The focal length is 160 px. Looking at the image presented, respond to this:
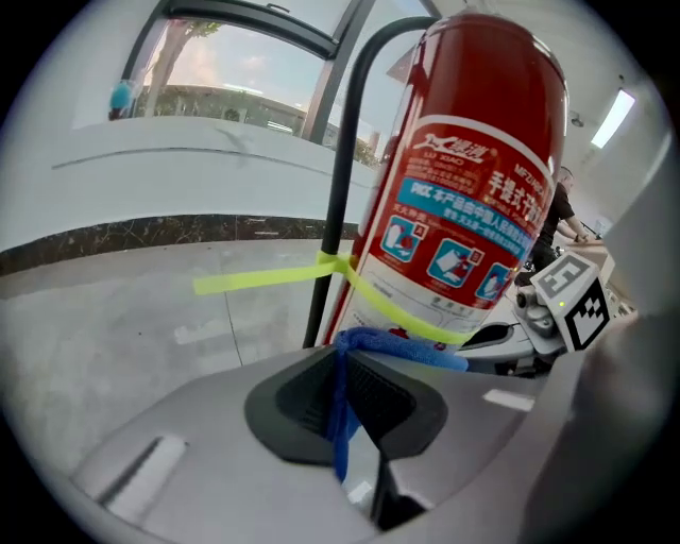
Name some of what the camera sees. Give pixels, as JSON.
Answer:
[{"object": "white label", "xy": [466, 230]}]

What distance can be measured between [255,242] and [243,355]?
0.428 metres

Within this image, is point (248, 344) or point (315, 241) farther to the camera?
point (315, 241)

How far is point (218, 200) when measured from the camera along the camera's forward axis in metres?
0.411

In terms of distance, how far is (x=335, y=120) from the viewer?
0.741 meters

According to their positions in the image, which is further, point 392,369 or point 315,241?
point 315,241

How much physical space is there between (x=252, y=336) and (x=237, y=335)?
2.6cm

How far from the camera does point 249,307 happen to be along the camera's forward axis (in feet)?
0.965

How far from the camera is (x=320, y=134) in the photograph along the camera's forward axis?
0.684m

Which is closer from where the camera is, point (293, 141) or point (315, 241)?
point (293, 141)

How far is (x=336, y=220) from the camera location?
0.117 metres

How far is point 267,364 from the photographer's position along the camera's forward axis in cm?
7.3

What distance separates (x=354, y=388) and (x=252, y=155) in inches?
23.61

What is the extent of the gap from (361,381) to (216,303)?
320 millimetres

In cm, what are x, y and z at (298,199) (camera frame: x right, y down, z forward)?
(-15.5, -26.8, 57.9)

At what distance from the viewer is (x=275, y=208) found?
1.793 feet

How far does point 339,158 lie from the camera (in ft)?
0.335

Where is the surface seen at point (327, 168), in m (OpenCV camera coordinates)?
(-0.042, -0.400, 0.577)
